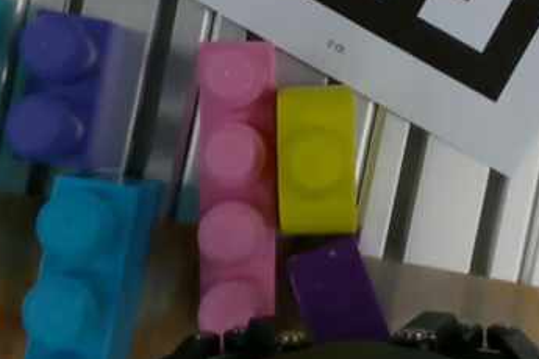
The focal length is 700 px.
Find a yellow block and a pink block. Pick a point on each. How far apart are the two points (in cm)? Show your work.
Yellow block: at (316, 161), depth ≈ 26.4 cm
Pink block: at (235, 180), depth ≈ 27.6 cm
Gap across the image ≈ 3.3 cm
Depth gap = 27.6 - 26.4 = 1.2 cm
Distance = √(gap across the image² + depth gap²) = √(3.3² + 1.2²) = 3.5 cm
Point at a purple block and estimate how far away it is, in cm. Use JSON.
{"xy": [338, 292], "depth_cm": 28.4}
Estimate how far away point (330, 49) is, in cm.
31.4
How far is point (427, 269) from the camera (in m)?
0.32
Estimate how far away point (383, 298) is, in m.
0.32
